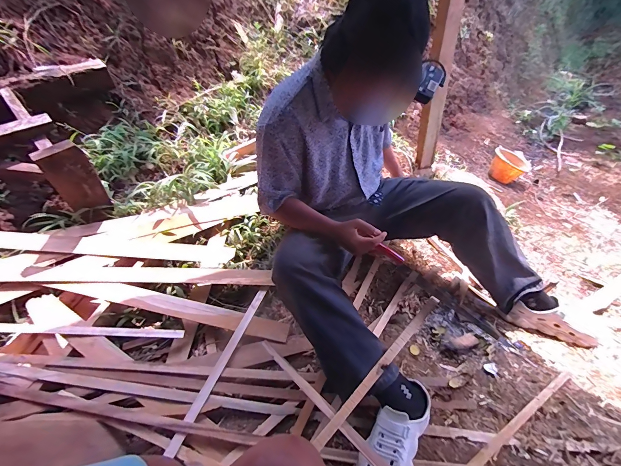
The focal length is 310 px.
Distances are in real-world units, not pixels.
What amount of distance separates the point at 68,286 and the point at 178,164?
68.3 centimetres

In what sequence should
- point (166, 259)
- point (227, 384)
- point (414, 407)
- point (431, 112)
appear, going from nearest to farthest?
point (414, 407)
point (227, 384)
point (166, 259)
point (431, 112)

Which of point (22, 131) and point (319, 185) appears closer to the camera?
point (319, 185)

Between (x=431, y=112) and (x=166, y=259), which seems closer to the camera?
(x=166, y=259)

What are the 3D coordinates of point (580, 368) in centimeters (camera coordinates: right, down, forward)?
(76.2, 38.2, 87.1)

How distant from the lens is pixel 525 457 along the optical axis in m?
0.69

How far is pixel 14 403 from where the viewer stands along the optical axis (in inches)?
28.40

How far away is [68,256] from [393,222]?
108.3 cm

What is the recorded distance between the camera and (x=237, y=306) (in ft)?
3.27

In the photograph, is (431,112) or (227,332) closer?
(227,332)

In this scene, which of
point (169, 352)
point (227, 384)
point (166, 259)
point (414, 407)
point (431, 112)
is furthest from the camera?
point (431, 112)

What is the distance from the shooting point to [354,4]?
0.65m

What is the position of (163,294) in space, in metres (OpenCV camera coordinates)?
(-0.462, 0.195, 0.976)

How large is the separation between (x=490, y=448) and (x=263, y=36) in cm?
227.5

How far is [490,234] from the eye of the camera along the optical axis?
93.9cm

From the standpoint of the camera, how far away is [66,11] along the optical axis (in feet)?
4.95

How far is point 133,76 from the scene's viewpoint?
162.0 centimetres

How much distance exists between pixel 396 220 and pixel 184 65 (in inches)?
61.62

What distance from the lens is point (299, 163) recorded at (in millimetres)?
841

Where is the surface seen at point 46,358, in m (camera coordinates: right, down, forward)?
(-0.682, 0.324, 0.798)

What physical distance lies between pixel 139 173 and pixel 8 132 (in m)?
0.45

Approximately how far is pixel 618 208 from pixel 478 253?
1961 millimetres

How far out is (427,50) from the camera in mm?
1337
